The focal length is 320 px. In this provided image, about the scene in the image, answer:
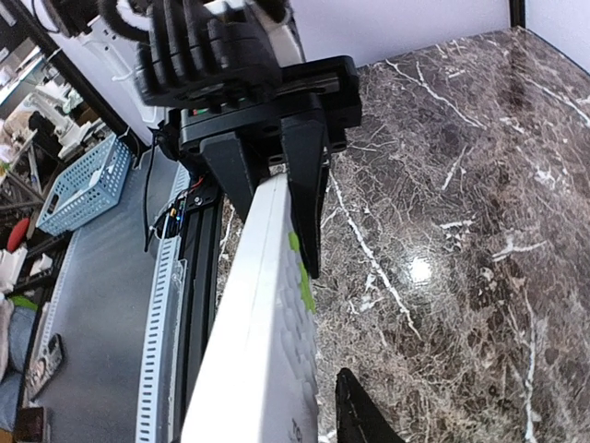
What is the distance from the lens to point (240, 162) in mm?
150

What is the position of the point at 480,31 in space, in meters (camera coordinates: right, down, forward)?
(0.453, -0.443, 0.547)

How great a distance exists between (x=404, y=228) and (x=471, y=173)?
0.12m

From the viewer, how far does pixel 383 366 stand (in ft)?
0.91

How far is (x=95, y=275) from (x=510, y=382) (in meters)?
0.69

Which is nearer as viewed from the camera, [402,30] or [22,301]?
[402,30]

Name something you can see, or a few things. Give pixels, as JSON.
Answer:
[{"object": "blue basket", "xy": [78, 185]}]

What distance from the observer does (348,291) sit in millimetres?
341

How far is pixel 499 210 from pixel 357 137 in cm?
24.3

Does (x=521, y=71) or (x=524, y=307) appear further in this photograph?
(x=521, y=71)

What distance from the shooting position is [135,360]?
1.311ft

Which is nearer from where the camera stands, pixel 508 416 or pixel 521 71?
pixel 508 416

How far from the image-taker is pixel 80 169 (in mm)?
792

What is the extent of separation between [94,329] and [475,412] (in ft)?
1.89

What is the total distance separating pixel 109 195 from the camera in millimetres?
655

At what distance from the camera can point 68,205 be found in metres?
0.64

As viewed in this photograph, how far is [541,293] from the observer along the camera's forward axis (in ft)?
0.80

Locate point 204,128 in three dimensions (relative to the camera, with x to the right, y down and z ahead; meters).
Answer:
(-0.041, -0.047, 0.151)
